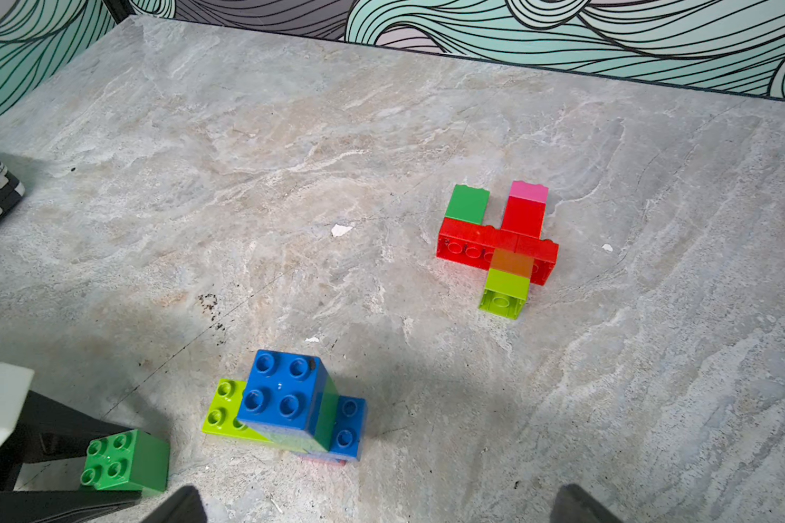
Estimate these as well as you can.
In the left-right direction, the blue brick at 288,388 is displaced from the claw by 0.039 metres left.
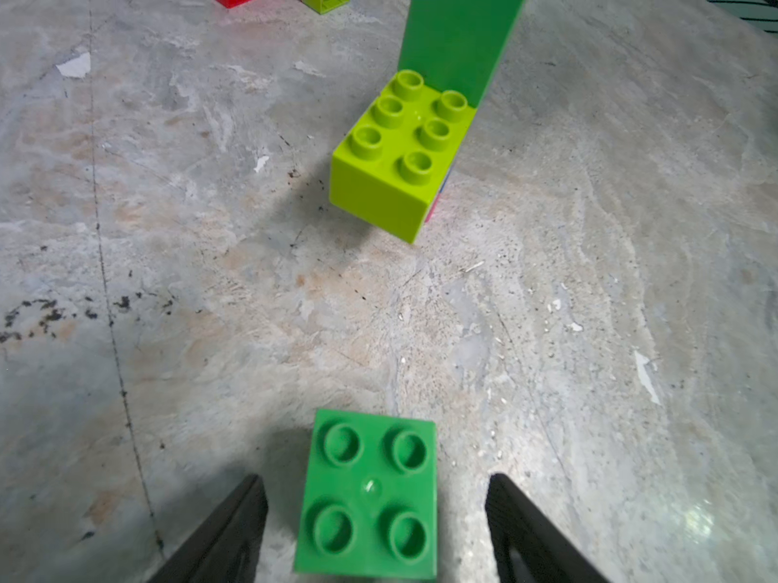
In the left-right direction, the green brick at 367,531 is displaced from the claw by 0.002 metres left.
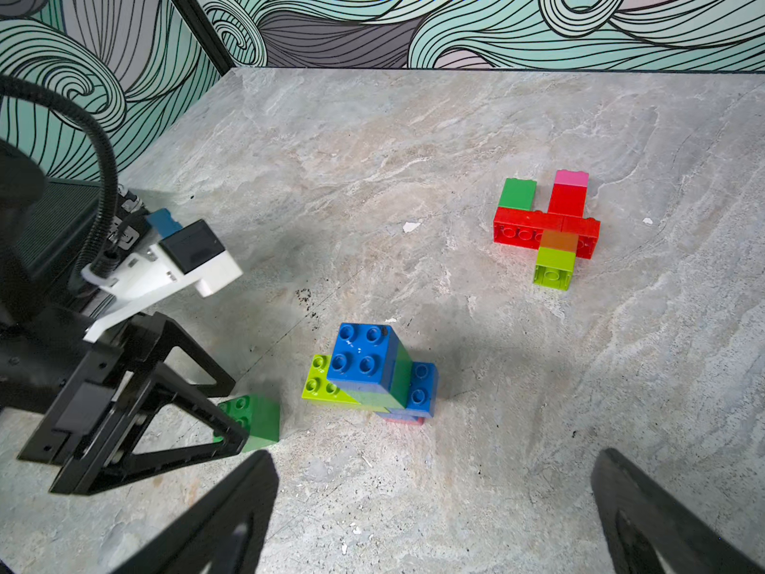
In the left-right direction, the green brick at 553,261 is displaced from the claw by 0.113 metres right.
